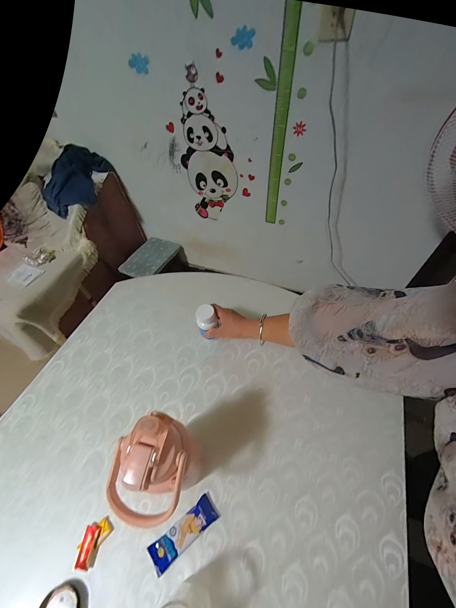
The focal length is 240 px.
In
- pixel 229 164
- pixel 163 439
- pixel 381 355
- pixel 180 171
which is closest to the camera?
pixel 381 355

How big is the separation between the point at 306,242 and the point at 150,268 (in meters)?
0.897

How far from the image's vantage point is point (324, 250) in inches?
47.93

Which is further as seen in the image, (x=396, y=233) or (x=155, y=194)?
(x=155, y=194)

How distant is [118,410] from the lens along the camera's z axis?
55.4cm

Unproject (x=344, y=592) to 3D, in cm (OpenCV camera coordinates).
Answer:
(17.8, 44.2, 36.6)

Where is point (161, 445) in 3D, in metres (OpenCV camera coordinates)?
(-0.090, 0.191, 0.325)

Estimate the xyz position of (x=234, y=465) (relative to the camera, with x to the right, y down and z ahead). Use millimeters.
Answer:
(12, 319, 474)

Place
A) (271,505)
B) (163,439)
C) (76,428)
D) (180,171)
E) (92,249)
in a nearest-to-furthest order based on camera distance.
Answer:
(163,439), (271,505), (76,428), (180,171), (92,249)

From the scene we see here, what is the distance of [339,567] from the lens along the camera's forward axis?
1.259 feet

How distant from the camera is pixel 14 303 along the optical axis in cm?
114.3

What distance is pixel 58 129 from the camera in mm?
1269

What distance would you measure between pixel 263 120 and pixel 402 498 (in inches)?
49.84

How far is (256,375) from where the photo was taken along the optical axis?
584 millimetres

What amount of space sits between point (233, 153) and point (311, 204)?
1.341 feet

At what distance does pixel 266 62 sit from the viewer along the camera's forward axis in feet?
2.828

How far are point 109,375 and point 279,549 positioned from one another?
0.494m

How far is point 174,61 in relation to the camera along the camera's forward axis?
91.1 centimetres

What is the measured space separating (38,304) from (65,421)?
86.2cm

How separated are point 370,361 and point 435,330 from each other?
9.6 cm

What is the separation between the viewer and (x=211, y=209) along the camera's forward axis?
1307mm

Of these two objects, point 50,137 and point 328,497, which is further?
point 50,137
